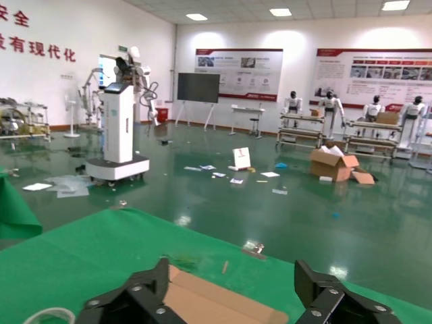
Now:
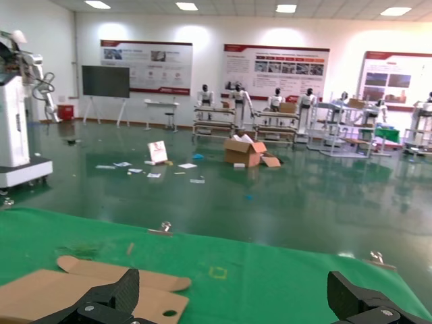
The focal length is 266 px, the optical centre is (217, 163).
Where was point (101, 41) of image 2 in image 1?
[196, 50]
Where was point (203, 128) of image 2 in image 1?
[288, 136]
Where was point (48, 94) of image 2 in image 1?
[152, 100]
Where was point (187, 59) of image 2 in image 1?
[277, 65]
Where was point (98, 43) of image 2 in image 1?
[194, 52]
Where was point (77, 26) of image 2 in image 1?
[177, 37]
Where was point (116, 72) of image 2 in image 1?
[207, 78]
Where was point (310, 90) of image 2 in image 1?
[418, 98]
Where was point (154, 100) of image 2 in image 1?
[240, 106]
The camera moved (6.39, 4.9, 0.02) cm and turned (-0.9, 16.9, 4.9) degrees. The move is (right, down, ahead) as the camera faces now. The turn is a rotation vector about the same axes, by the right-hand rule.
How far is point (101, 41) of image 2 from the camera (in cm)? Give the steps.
Same point in image 1: (196, 50)
Lens distortion: small
With the camera's turn undone = (196, 50) rotated by (0.9, -16.9, -4.9) degrees = (101, 42)
Shift in y = 42 - 41 = 1 px, too small to triangulate
Depth by eye: about 778.9 cm
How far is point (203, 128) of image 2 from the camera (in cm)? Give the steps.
Same point in image 1: (288, 136)
Lens distortion: small
With the camera's turn undone = (288, 136) rotated by (0.9, -16.9, -4.9) degrees = (205, 130)
Shift in x = 205 - 203 = 2 px, too small to triangulate
Depth by eye: about 738.1 cm
